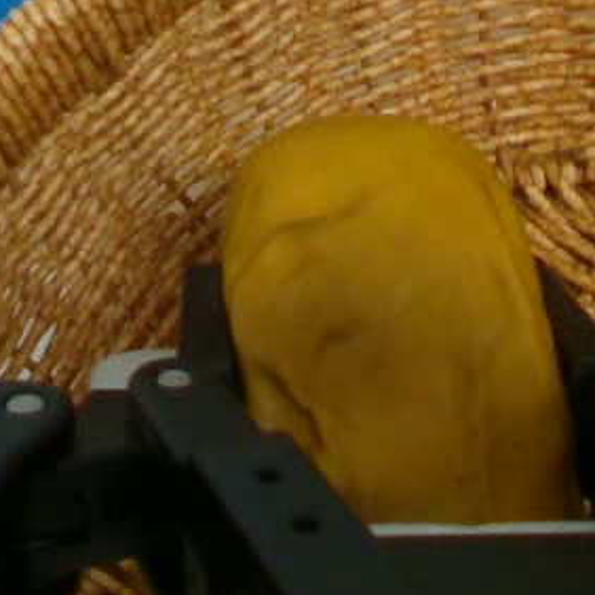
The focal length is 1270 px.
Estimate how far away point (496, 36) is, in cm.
24.5
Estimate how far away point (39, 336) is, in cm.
24.2
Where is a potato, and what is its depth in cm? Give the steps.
Pixel: (393, 332)
Edges: (236, 361), (542, 300)
Apparent size = sqrt((542 - 236)**2 + (361 - 300)**2) = 312 px
Actual size ~ 3.9 cm
Distance = focal length * actual size / apparent size = 1270 * 3.9 / 312 = 15.9 cm
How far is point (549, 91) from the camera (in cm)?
25.0
